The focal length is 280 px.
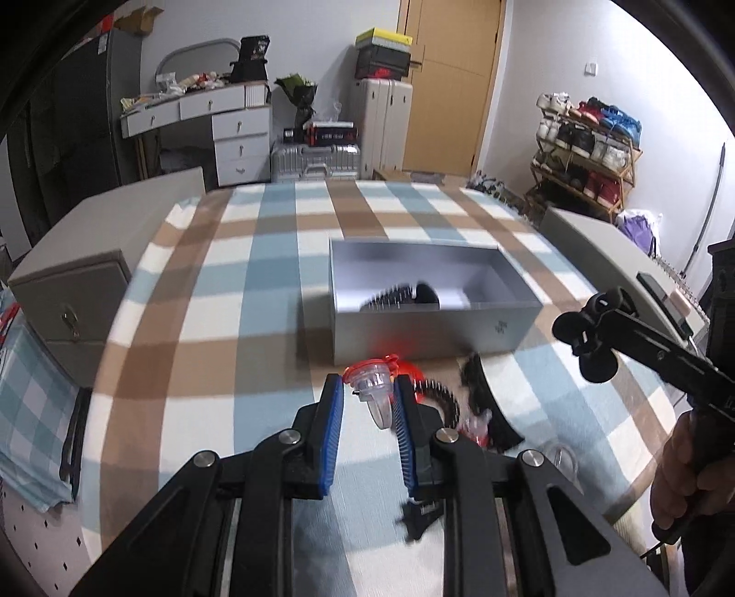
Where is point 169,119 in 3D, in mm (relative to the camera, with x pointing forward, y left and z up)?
(1005, 1120, 1096)

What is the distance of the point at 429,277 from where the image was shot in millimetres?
299

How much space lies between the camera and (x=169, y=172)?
1322 millimetres

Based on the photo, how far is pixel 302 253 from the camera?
34.4 cm

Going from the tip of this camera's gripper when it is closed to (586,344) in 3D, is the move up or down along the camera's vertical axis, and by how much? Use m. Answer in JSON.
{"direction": "up", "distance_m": 0.019}

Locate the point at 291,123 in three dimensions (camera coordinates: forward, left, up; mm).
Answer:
(1592, 535, 1322)

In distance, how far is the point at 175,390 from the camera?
19.0 centimetres

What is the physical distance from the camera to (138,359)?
20.2cm

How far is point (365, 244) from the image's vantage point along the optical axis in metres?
0.261

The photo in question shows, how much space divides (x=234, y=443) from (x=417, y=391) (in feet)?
0.473

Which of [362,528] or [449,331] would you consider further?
[449,331]

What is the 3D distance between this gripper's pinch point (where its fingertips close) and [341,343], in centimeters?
8.2

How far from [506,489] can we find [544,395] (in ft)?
0.677

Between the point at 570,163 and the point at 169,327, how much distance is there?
1.905m

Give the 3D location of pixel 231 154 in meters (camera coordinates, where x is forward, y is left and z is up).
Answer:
(1.324, 0.797, 0.936)

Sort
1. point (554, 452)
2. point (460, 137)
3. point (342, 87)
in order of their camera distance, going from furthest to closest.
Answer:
point (460, 137) > point (342, 87) > point (554, 452)

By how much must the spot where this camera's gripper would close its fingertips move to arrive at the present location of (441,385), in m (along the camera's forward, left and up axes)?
(0.083, -0.058, -0.021)

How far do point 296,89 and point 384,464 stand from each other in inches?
75.89

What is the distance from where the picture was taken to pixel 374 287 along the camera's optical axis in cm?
29.7

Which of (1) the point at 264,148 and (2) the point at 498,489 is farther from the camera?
(1) the point at 264,148

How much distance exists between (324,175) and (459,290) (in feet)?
4.251

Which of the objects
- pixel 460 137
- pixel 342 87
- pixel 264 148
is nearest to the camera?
pixel 264 148

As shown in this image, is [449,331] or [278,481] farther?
[449,331]

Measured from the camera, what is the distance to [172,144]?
139.9 cm

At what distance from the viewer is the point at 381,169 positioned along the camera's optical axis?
5.218ft

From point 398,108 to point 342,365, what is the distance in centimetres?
167.7

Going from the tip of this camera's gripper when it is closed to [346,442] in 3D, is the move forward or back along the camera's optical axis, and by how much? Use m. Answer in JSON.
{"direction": "forward", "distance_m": 0.053}
